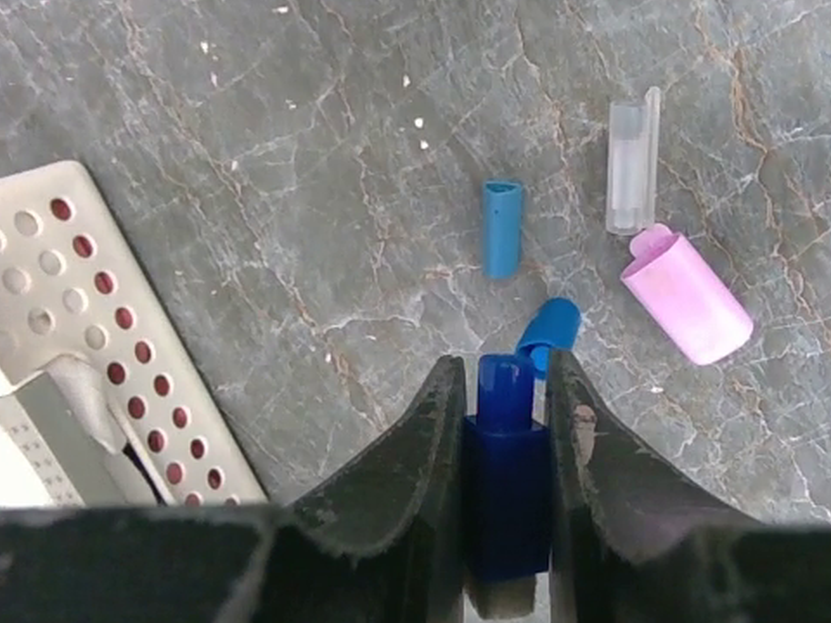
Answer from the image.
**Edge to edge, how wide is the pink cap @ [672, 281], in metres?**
0.022 metres wide.

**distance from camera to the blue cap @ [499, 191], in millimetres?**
Roughly 240 millimetres from the viewpoint.

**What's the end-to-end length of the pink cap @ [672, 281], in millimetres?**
Approximately 46 millimetres.

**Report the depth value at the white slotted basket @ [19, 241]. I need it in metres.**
It's roughly 0.240 metres from the lens.

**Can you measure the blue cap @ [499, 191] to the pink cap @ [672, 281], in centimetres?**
Best guess: 6.1 centimetres.

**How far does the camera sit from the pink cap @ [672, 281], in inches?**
About 8.9 inches.

